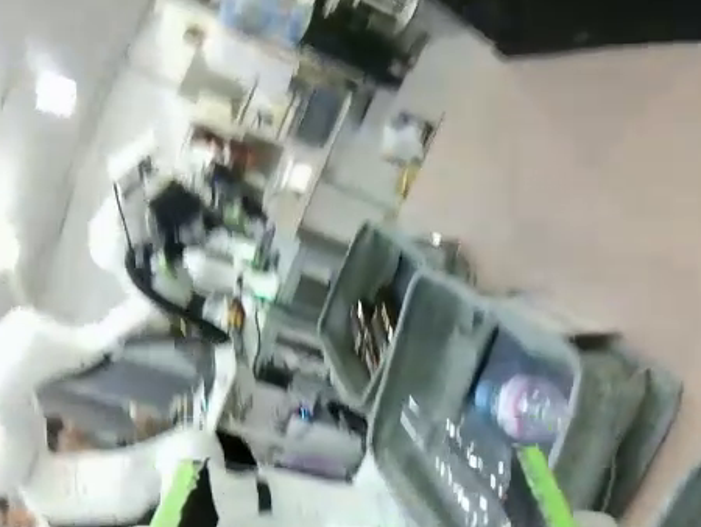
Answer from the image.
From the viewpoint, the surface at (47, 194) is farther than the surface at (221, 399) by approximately 1.9 metres.
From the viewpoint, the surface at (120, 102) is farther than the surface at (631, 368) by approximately 5.1 metres.
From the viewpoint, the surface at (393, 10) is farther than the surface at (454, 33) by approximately 0.7 metres.
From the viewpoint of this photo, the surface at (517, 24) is 0.7 metres away.
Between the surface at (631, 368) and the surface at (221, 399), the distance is 2.4 metres.
